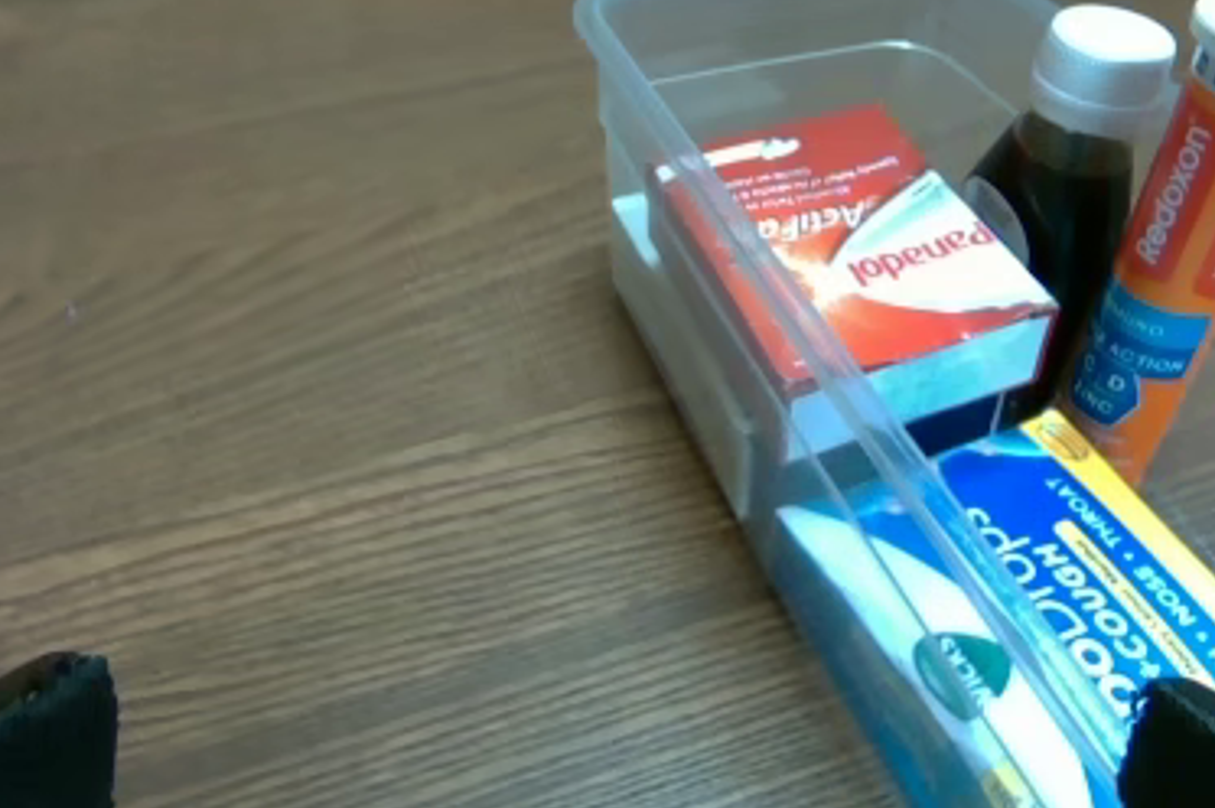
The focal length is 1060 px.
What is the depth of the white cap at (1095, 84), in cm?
25.7
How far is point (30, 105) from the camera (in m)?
0.45
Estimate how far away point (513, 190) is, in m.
0.41
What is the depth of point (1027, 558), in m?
0.23
